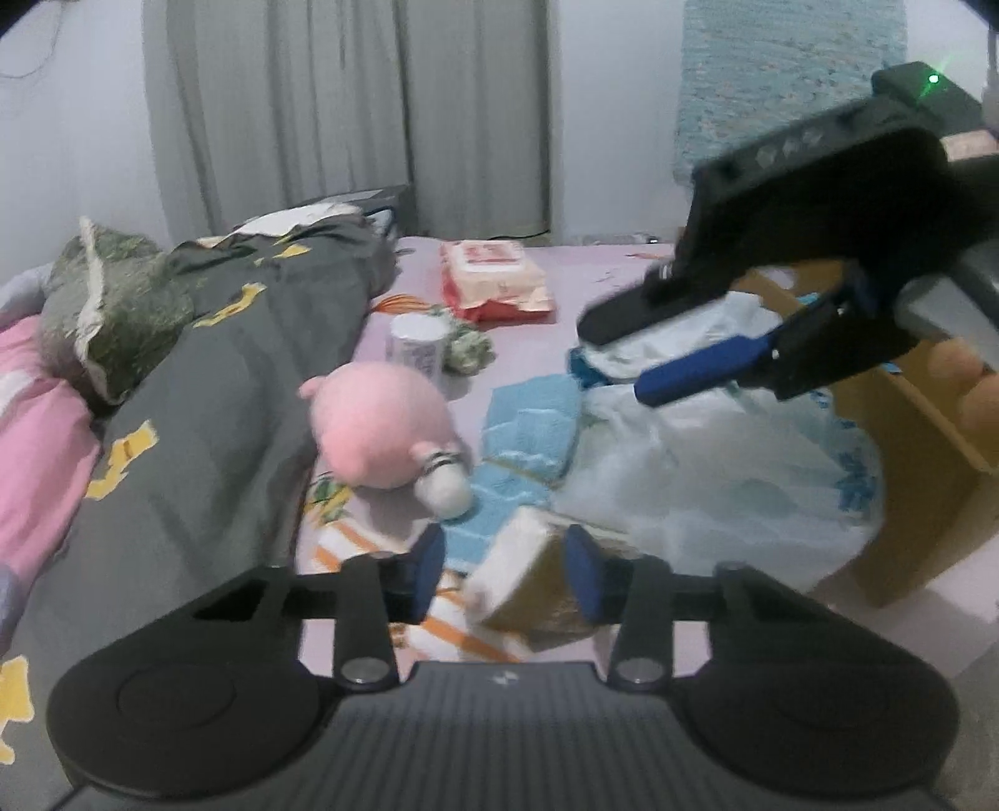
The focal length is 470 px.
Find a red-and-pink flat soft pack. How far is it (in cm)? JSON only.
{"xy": [497, 281], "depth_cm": 48.4}
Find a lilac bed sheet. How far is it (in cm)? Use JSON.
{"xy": [600, 274], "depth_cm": 62.7}
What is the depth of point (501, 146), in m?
2.084
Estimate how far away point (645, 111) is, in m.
1.743
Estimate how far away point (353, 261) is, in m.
0.510
